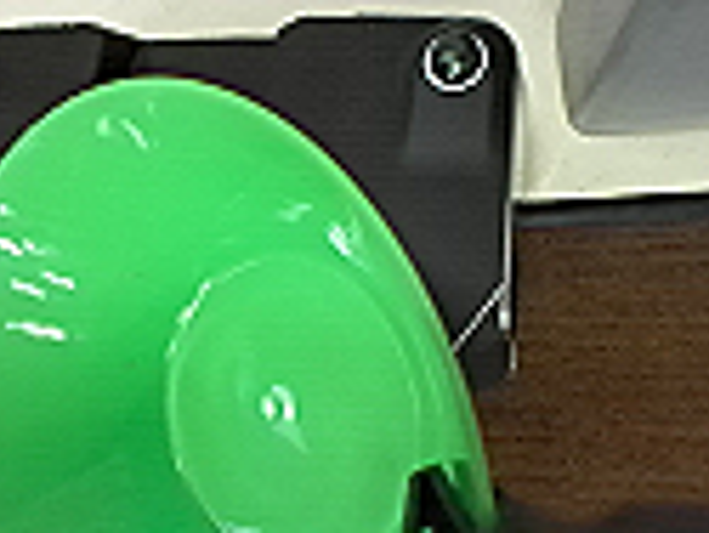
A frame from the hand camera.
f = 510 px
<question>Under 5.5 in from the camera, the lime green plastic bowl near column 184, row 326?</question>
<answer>Nope.</answer>
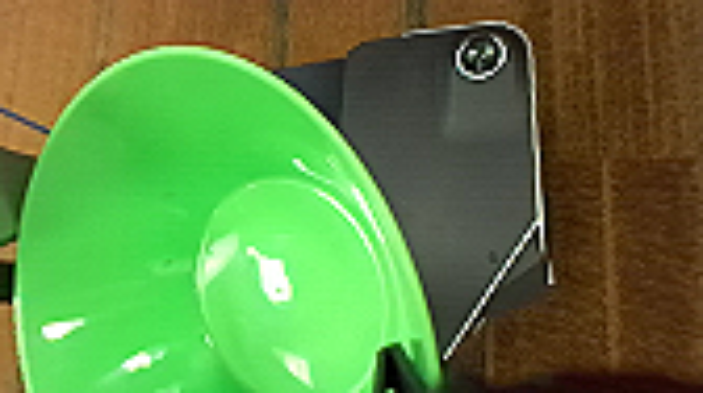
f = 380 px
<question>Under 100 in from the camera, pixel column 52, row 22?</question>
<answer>Yep.</answer>
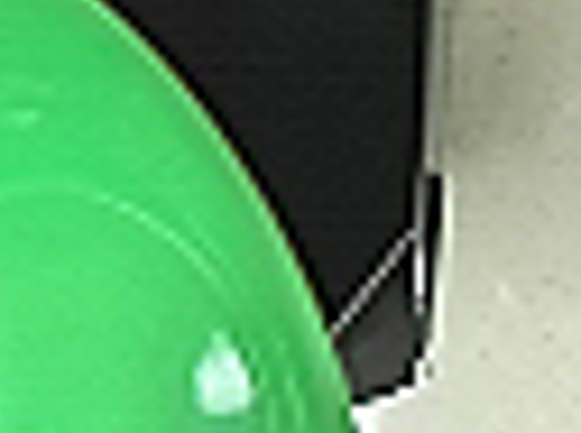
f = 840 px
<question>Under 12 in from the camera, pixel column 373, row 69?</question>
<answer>Nope.</answer>
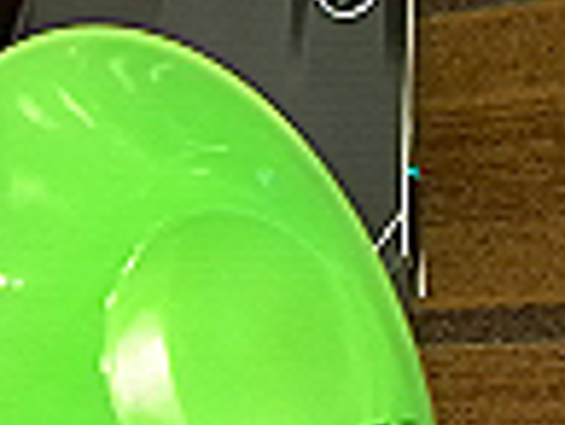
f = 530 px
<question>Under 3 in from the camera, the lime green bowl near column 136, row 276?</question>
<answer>Nope.</answer>
